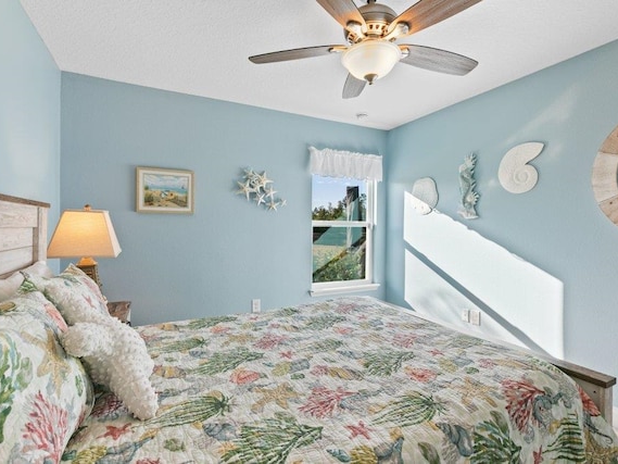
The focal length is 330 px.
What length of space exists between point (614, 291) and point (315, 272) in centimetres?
254

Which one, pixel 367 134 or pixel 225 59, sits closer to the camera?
pixel 225 59

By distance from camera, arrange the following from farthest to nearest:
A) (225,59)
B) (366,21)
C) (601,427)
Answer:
(225,59) > (366,21) > (601,427)

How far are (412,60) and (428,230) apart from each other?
80.5 inches

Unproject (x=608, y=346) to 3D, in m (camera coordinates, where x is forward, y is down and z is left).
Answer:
(2.13, 0.75, -1.97)

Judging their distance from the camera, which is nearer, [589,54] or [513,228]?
[589,54]

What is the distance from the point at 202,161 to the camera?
10.2ft

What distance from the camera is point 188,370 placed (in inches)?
52.4

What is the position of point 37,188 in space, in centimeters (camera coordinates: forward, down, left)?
(210, -27, 169)

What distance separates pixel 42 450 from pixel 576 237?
2.93m

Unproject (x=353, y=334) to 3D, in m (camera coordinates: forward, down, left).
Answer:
(1.77, 0.55, -0.24)

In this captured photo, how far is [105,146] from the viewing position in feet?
9.16

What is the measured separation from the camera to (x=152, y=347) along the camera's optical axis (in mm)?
1578

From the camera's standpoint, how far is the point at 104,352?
99 centimetres

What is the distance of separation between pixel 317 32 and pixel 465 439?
2.17m

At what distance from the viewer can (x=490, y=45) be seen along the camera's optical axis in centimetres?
215

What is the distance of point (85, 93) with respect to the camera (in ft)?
8.89

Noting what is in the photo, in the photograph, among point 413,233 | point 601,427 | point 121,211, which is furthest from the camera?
point 413,233

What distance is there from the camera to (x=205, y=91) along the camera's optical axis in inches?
117

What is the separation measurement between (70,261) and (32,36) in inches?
63.3

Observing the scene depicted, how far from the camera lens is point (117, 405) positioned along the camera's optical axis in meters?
1.03

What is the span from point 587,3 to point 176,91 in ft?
9.69

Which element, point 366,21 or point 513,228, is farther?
point 513,228
